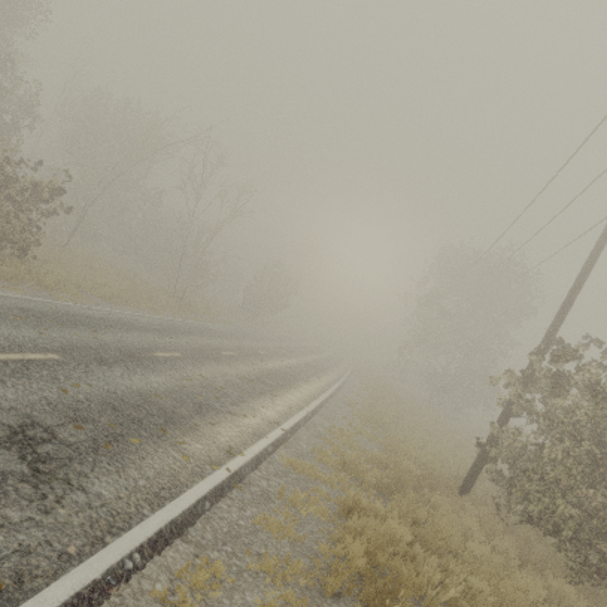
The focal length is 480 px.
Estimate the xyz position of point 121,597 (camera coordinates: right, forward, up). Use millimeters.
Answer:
(-1474, 3805, -2389)

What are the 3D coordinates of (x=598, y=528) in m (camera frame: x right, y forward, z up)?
(5.97, 9.45, -4.57)

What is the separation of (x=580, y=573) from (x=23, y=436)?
386 inches

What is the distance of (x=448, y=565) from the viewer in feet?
23.4

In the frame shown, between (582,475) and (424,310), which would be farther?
(424,310)

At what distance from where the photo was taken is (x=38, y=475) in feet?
15.2

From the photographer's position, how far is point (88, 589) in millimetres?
3618

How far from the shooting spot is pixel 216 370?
1326 centimetres

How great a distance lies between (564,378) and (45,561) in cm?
1280

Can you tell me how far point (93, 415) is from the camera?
6.55 metres

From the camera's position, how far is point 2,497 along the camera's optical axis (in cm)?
408

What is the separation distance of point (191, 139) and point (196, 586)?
24579 mm

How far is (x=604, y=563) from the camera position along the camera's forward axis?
27.8 feet

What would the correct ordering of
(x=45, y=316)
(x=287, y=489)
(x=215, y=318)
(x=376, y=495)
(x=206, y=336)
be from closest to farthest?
(x=287, y=489) < (x=376, y=495) < (x=45, y=316) < (x=206, y=336) < (x=215, y=318)

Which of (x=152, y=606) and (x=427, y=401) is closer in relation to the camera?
(x=152, y=606)

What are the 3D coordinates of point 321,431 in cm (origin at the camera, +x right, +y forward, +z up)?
(49, 1296, -354)

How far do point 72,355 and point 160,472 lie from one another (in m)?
3.76

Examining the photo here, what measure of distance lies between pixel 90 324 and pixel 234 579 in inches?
348

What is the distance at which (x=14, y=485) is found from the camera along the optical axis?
4310 millimetres

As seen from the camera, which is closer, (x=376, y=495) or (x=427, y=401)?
(x=376, y=495)

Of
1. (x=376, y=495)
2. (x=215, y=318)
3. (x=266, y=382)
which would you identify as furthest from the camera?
(x=215, y=318)

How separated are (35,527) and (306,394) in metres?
13.1
